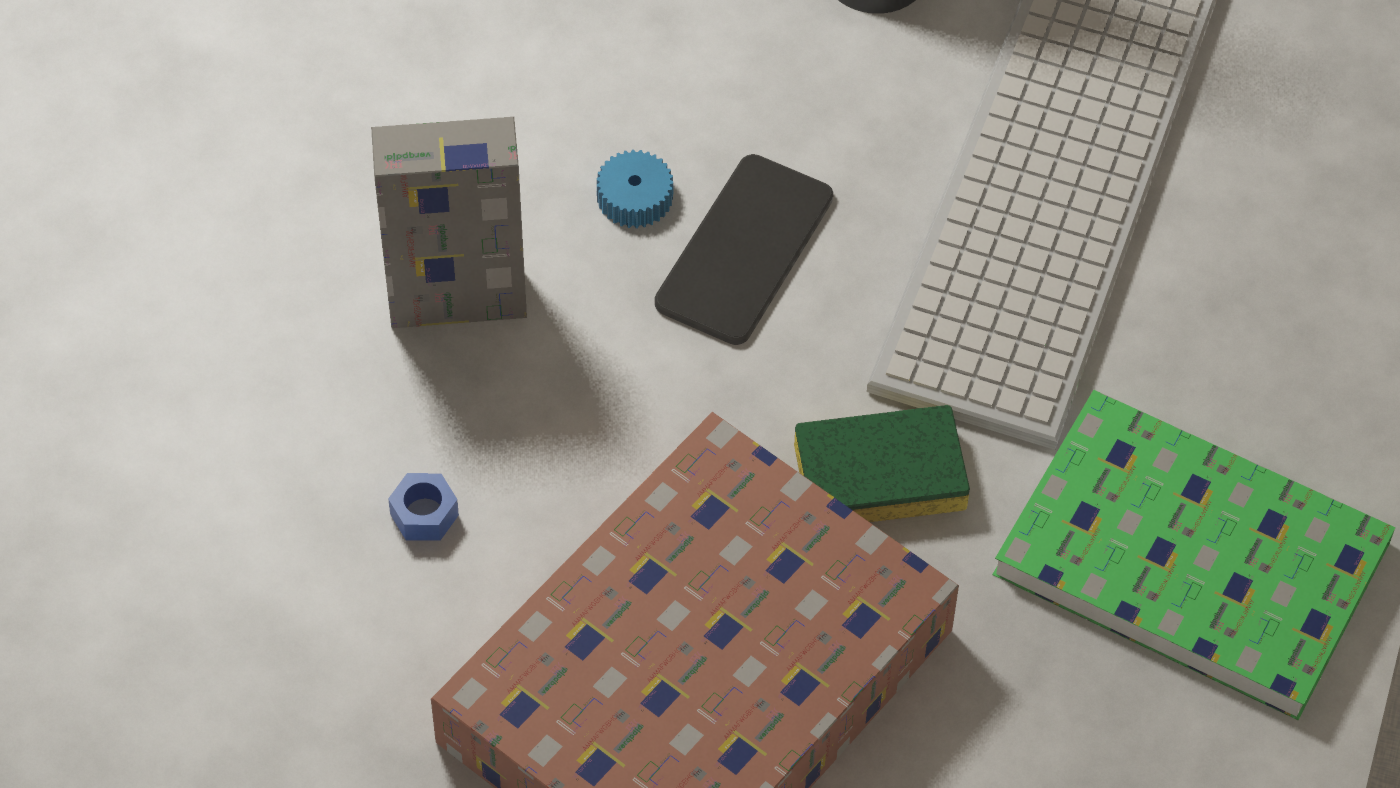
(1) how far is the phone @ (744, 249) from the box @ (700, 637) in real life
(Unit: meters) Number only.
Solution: 0.33
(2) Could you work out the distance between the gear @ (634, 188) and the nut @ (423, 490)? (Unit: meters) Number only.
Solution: 0.27
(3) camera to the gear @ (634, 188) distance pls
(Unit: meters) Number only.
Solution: 2.40
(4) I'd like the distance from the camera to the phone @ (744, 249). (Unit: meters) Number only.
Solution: 2.38
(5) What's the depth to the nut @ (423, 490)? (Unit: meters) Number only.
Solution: 2.28
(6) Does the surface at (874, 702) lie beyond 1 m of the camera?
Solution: yep
